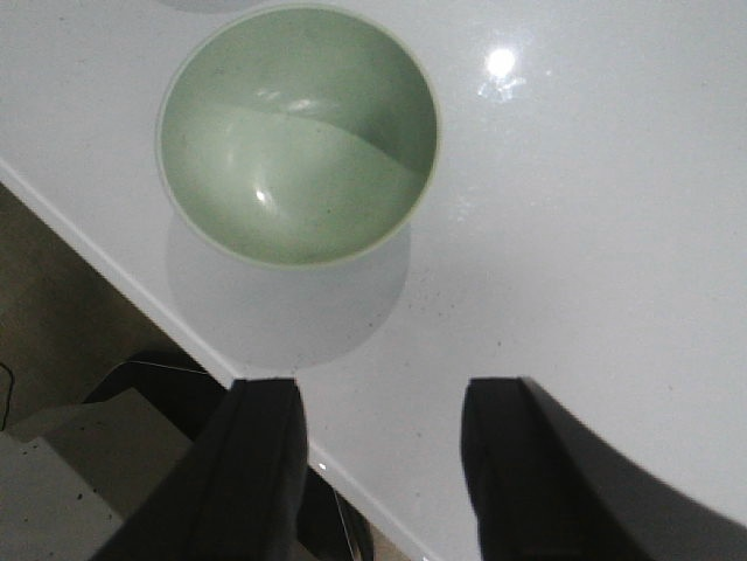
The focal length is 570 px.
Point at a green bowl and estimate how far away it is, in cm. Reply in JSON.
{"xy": [297, 125], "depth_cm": 33.7}
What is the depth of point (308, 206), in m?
0.333
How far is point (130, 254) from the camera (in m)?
0.332
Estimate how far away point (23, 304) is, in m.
1.135
